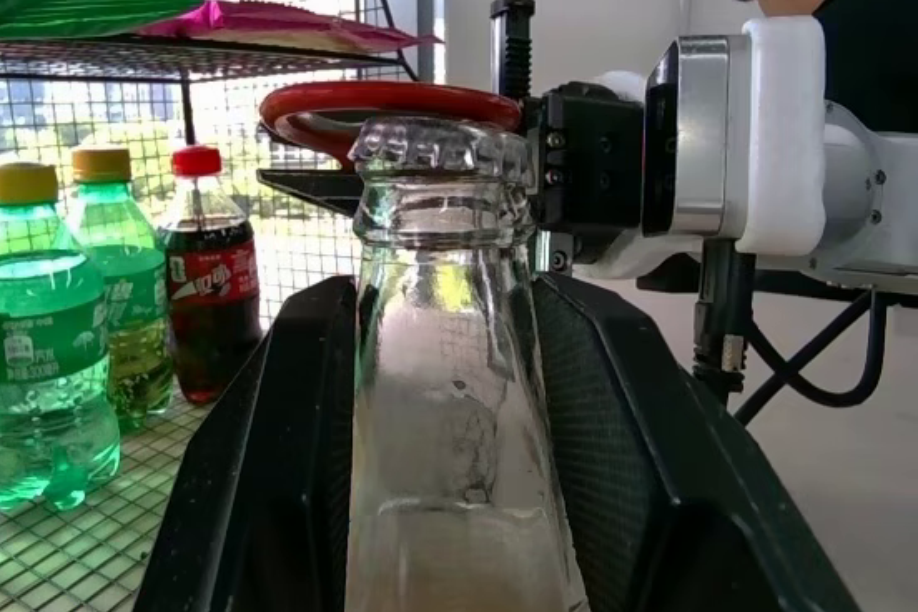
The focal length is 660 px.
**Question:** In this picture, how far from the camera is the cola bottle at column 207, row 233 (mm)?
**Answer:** I'd say 384 mm.

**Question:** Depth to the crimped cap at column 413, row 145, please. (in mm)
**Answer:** The crimped cap at column 413, row 145 sits about 95 mm away.

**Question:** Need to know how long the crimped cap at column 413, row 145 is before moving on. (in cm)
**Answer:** It measures roughly 2.6 cm.

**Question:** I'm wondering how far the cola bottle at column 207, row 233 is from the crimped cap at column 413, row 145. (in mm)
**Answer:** They're about 309 mm apart.

